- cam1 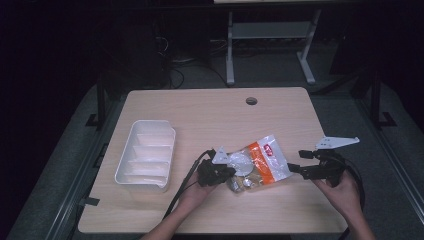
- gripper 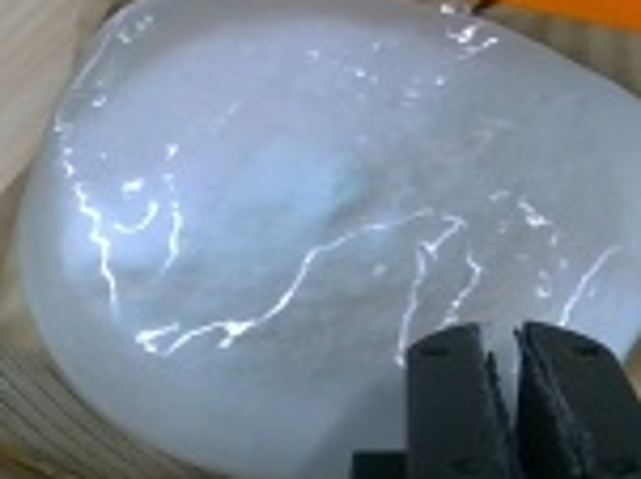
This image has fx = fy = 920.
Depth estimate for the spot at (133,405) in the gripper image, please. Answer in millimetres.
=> Maybe 121 mm.
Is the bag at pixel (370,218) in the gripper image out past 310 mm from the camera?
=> No
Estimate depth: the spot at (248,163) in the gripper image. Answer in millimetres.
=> Roughly 133 mm.
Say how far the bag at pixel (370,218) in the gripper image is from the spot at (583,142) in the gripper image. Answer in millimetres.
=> It comes to 34 mm.
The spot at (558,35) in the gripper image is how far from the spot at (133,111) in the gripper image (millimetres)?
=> ~70 mm
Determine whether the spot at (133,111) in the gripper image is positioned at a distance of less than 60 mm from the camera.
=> No
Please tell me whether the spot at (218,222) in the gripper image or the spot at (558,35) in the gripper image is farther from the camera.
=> Looks like the spot at (558,35) in the gripper image.
